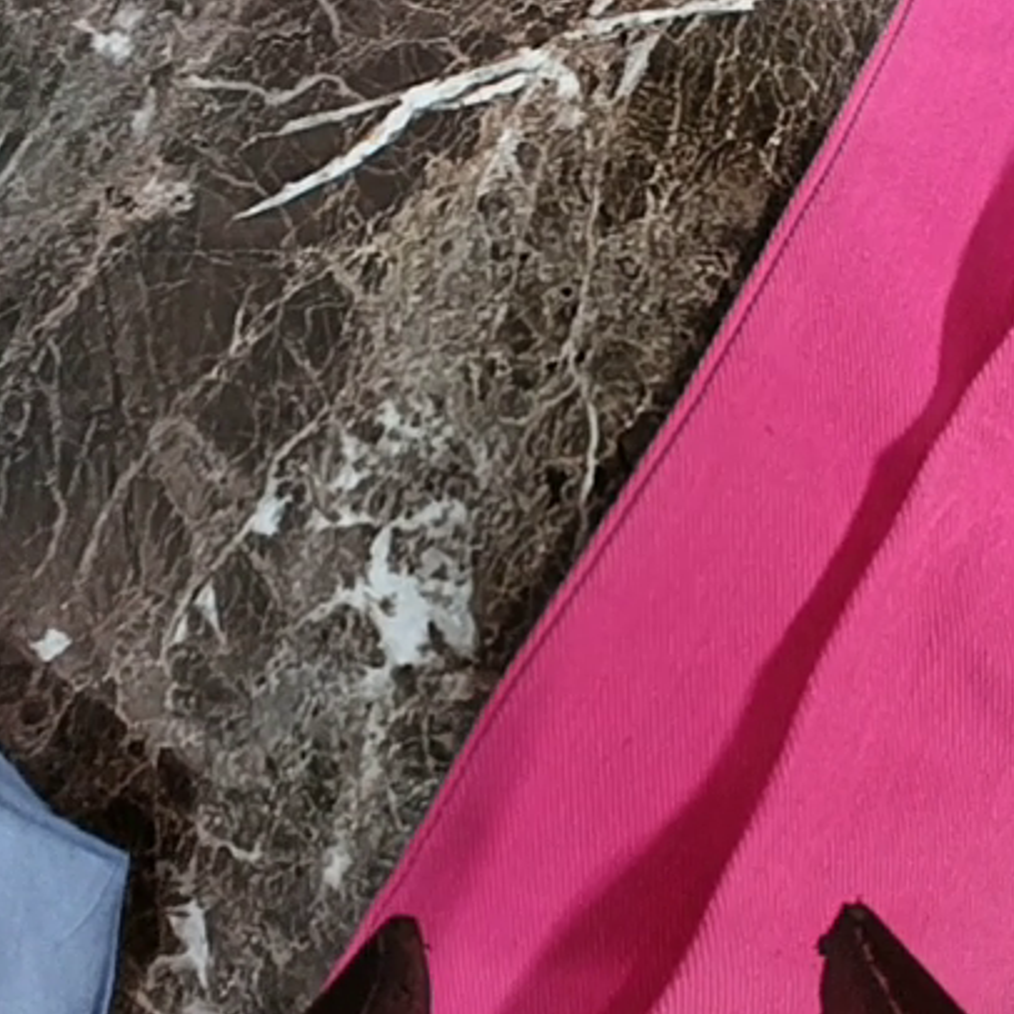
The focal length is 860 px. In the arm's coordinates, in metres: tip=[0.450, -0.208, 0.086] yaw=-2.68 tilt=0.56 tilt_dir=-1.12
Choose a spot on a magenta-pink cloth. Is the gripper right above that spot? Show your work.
Magenta-pink cloth: at (992, 618)
Going straight down, the gripper lands at: (624, 832)
Offset right in the picture ≈ 0.075 m
Offset up in the picture ≈ 0.038 m
Picture right, in the arm's axes = (cos(yaw), sin(yaw)) = (cos(-2.68), sin(-2.68)) = (-0.895, -0.445)
Picture up, in the arm's axes = (-sin(yaw), cos(yaw)) = (0.445, -0.895)
Move = offset right · picture right + offset up · picture up = 0.075 · (-0.895, -0.445) + 0.038 · (0.445, -0.895) = (-0.050, -0.067) m
Target = tip + move = (0.450, -0.208) + (-0.050, -0.067) = (0.400, -0.275) m
Length of the move = √((-0.050)² + (-0.067)²) = 0.084 m
Lined up (within 0.02 m)? 0.084 ≥ 0.02, so no
